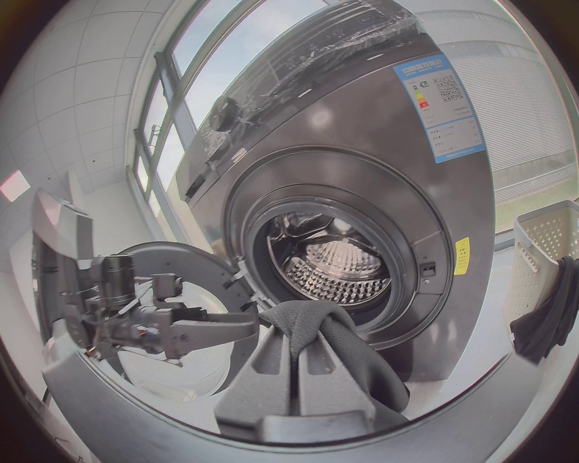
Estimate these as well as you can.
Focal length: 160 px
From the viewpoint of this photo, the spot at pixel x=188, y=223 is 200.6 cm away.
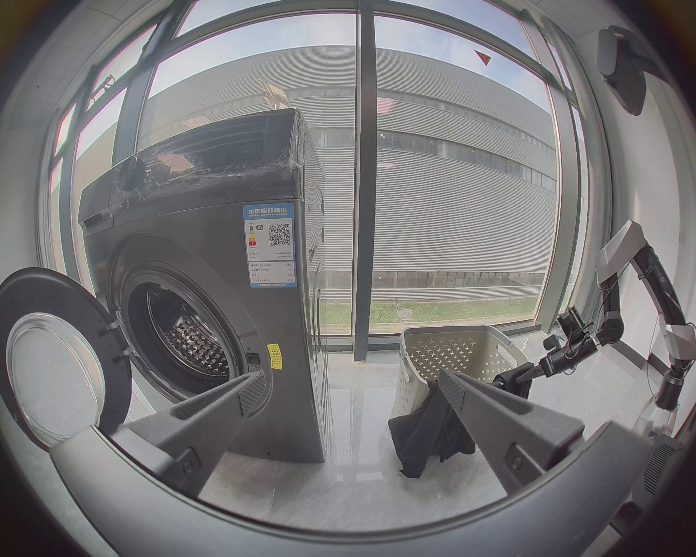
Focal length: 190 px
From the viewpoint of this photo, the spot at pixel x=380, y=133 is 74.3 cm away.
